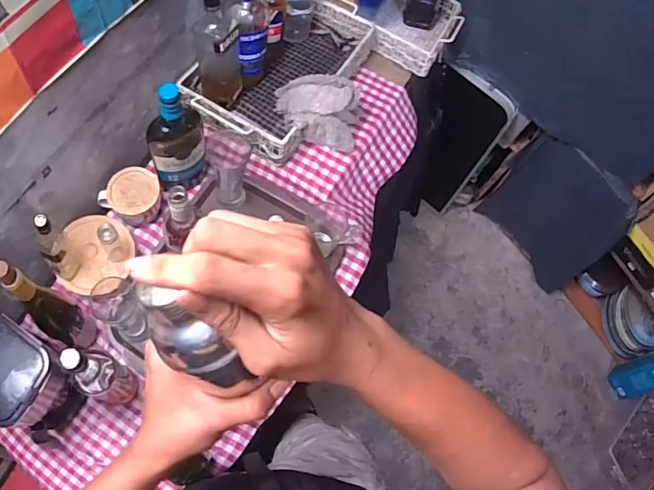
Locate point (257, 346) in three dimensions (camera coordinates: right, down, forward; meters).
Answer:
(-0.038, 0.058, 0.278)

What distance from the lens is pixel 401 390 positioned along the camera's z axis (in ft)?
1.101

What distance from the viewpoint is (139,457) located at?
343 mm

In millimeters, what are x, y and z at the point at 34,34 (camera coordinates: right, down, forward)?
(-360, -271, 512)

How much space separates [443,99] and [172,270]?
4.542 feet

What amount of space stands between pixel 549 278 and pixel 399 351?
175.7 centimetres

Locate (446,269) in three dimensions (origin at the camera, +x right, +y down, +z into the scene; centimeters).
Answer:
(44.7, 9.1, 181.4)

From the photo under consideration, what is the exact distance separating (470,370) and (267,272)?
64.52 inches

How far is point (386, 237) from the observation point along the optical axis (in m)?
1.836

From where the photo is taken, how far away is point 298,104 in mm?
904

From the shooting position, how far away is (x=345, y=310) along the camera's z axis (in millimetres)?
316

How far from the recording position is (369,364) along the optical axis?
32.8 cm

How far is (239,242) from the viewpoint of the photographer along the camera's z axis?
0.268 meters

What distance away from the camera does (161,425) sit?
0.345 metres

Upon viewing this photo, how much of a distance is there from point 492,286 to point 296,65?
3.897 feet

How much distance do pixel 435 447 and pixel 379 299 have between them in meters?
1.409

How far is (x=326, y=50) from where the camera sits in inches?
43.80
